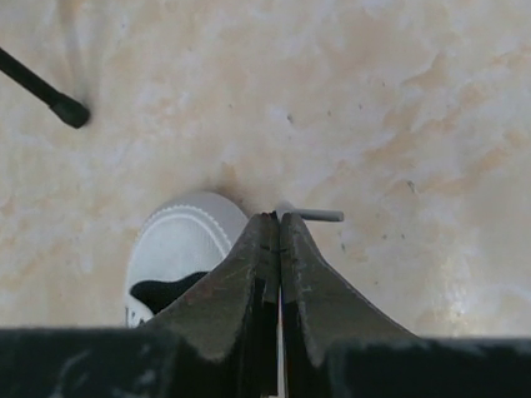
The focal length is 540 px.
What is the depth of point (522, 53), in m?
0.275
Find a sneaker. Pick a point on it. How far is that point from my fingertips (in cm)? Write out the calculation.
Where the fingertips would meet: pixel (278, 225), depth ≈ 14.9 cm
Sneaker: pixel (194, 227), depth ≈ 30.6 cm
Forward = object depth - fingertip depth = 30.6 - 14.9 = 15.7 cm
Right of the fingertips ≈ -5.2 cm
Down from the fingertips ≈ 2.3 cm
Total distance = √(forward² + right² + down²) = √(15.7² + (-5.2)² + 2.3²) = 16.7 cm
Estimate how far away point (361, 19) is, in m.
0.317
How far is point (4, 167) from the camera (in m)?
0.445
